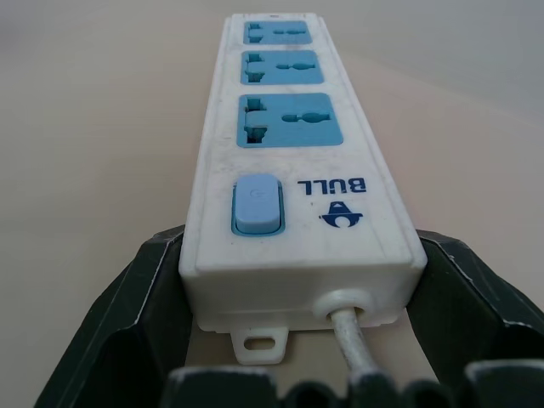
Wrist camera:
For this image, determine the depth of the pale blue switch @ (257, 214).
76 mm
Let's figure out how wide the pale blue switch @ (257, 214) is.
10 mm
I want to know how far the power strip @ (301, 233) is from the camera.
76 mm
